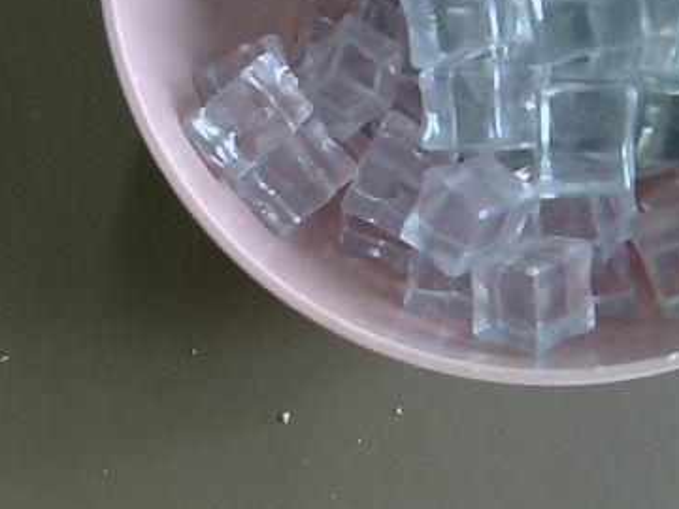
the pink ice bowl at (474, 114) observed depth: 0.21 metres
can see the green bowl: False
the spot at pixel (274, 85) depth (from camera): 0.23 metres
